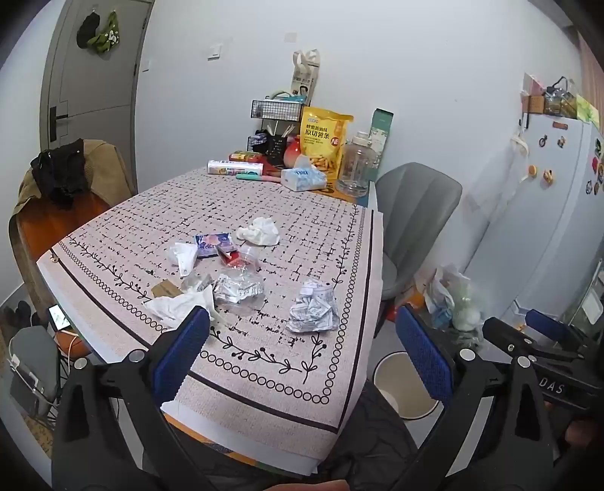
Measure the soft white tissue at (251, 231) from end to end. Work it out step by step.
True size ≈ 8.3 cm
Opposite edges: (236, 231), (278, 231)
Size in pixels = 278 − 236 = 42 px
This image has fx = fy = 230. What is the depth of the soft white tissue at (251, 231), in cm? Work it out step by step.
Distance = focal length × true size ÷ size in pixels = 230 × 8.3 ÷ 42 = 45.5 cm
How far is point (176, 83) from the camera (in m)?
1.155
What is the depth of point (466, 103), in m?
0.788
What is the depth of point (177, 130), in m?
1.330
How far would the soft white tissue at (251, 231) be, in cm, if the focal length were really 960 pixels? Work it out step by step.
Distance = focal length × true size ÷ size in pixels = 960 × 8.3 ÷ 42 = 189.7 cm
